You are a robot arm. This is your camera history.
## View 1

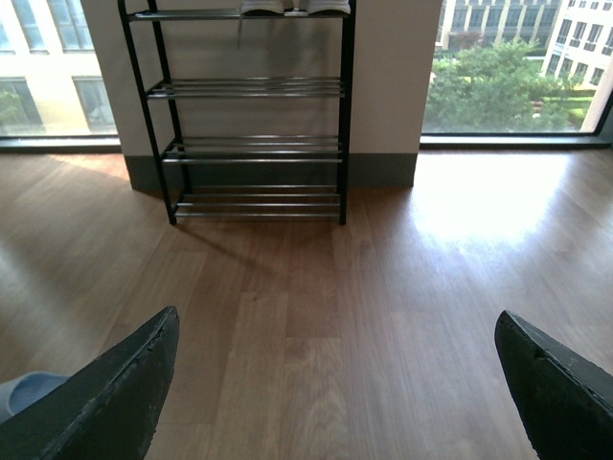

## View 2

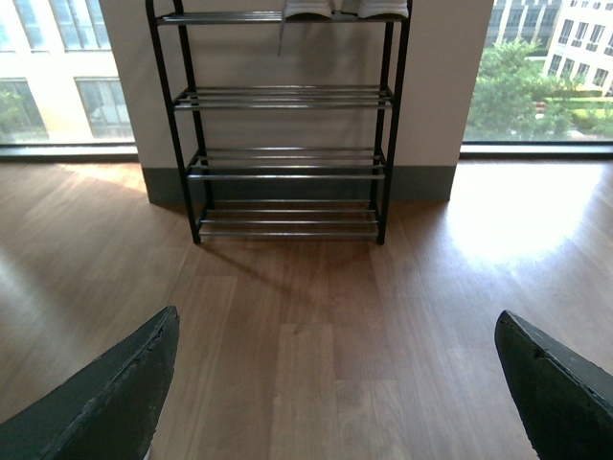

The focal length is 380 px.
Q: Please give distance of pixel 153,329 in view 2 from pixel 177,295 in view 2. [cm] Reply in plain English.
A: 79.8 centimeters or so.
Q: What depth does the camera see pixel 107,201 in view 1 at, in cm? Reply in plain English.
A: I'd say 119.3 centimeters.
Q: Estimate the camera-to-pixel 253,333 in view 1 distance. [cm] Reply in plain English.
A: Close to 74.0 centimeters.
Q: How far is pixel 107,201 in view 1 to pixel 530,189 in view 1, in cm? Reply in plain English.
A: 133.5 centimeters
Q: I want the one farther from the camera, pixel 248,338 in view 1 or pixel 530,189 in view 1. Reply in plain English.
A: Pixel 530,189 in view 1 is the more distant one.
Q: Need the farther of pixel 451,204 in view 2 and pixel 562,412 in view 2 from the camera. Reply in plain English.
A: Pixel 451,204 in view 2 is farther.
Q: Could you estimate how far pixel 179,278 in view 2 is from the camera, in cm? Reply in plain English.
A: That's 88.6 centimeters.
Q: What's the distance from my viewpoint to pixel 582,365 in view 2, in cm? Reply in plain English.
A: Depth: 7.6 centimeters.
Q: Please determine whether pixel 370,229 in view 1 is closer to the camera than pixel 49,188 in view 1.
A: Yes
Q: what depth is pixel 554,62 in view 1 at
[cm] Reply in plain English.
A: 135.4 centimeters.
